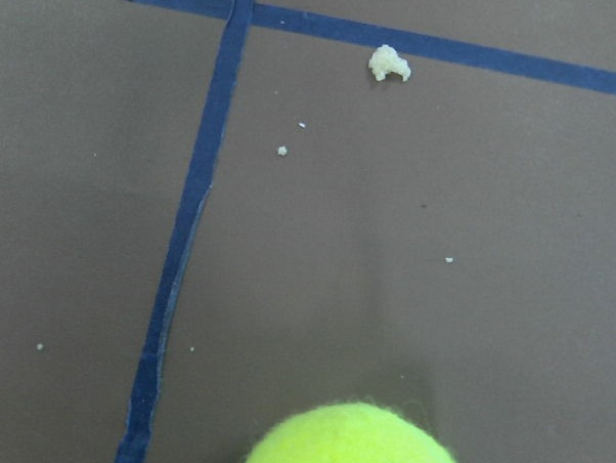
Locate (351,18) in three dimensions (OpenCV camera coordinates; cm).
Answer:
(1.8, -8.6, 19.2)

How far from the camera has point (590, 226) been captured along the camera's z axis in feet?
0.587

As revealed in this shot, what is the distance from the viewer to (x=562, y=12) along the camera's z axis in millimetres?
195

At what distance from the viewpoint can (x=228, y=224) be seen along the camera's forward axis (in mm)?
175

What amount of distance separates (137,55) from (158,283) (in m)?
0.090

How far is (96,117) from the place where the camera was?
0.182 meters

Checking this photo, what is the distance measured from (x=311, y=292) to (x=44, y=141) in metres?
0.115

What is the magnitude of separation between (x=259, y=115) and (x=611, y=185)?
0.138 m

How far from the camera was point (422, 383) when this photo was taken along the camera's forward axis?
0.546ft

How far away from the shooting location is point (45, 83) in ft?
0.602

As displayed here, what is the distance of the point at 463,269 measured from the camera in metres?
0.175

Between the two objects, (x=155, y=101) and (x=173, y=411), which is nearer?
(x=173, y=411)

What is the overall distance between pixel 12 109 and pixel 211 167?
0.079 meters

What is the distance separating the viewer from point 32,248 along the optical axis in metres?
0.172

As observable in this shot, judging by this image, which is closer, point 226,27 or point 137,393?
point 137,393

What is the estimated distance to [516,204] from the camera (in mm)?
180

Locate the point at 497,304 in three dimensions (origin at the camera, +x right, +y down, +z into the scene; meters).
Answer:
(0.069, 0.027, 0.173)

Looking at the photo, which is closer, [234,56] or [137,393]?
[137,393]

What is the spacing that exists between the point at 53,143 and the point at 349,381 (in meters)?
0.140

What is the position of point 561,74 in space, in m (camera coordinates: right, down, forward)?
(0.102, -0.063, 0.190)

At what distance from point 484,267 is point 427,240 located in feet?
0.076
